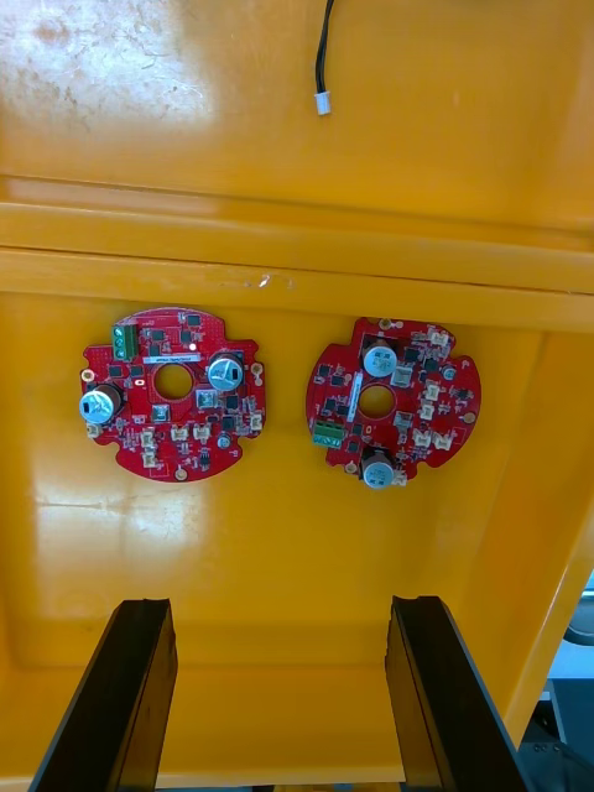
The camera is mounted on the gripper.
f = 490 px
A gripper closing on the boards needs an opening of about 87 millimetres.
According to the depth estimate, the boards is 252 millimetres from the camera.
